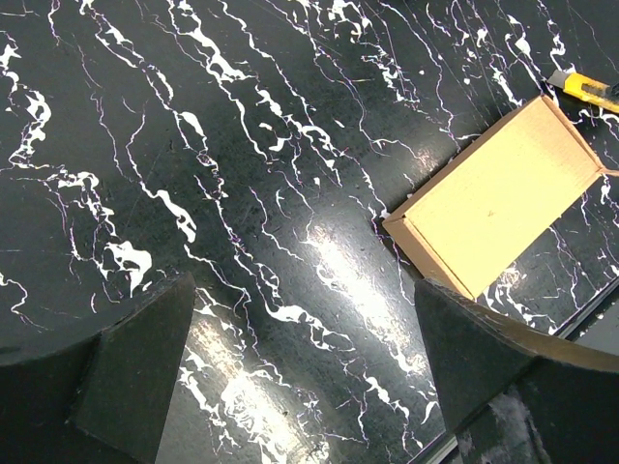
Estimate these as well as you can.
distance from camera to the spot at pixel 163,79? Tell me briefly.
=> 0.333 m or so.
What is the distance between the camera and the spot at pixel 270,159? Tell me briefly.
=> It's about 0.342 m away.
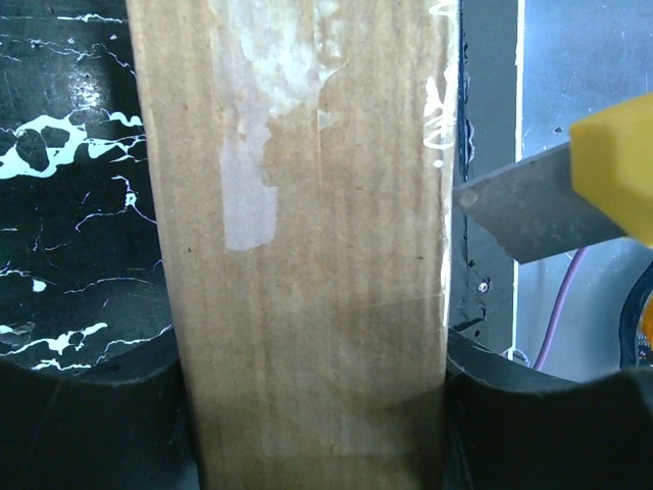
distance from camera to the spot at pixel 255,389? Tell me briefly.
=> 0.075 m or so.
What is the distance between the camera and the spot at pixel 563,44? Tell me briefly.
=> It's about 0.328 m away.
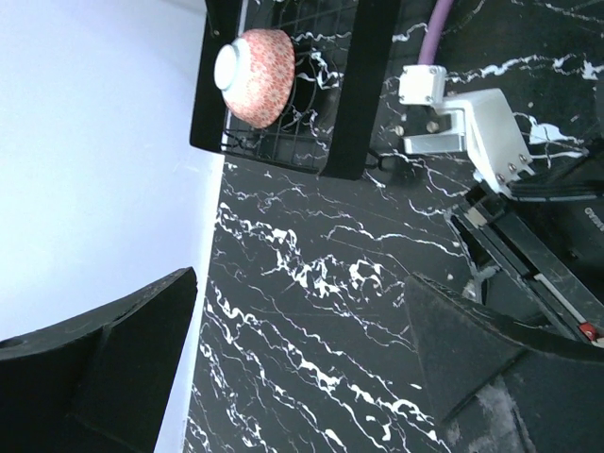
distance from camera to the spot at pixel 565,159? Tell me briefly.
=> 0.235 m or so.
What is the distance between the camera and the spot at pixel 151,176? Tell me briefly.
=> It's about 0.546 m away.
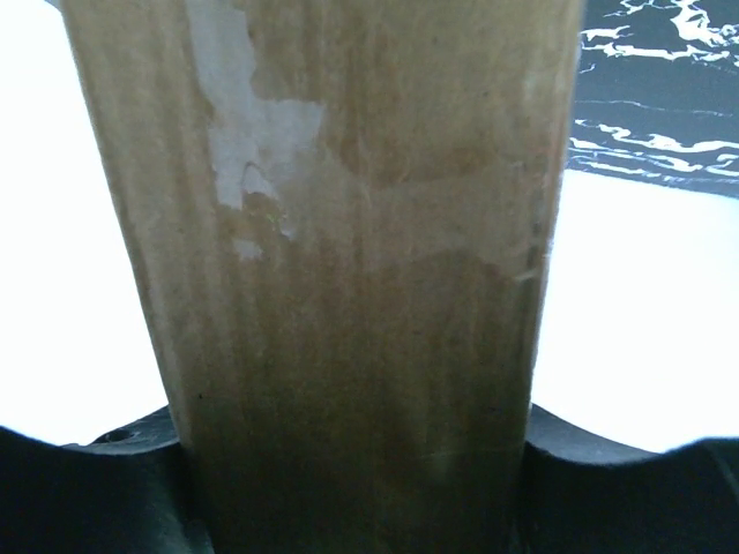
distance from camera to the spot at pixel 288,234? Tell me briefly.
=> 0.067 m or so.
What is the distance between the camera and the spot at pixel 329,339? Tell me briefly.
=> It's about 0.072 m away.
